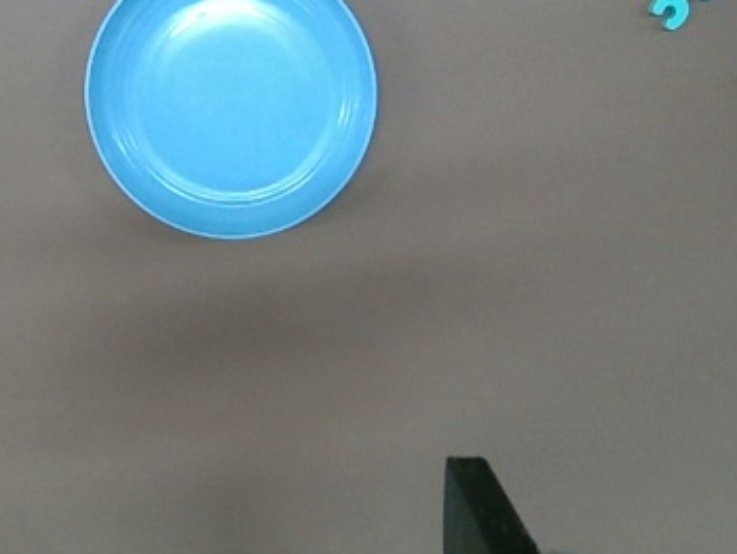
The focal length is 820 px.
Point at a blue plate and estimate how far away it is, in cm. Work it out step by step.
Pixel: (231, 66)
Endpoints: (85, 94), (374, 94)
Apparent span = 374 − 85 = 289 px
Real span ≈ 19.6 cm
Depth = focal length × real span / apparent span = 820 × 19.6 / 289 = 55.6 cm
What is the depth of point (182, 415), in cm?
62.5
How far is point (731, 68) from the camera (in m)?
0.579
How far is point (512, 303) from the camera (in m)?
0.611
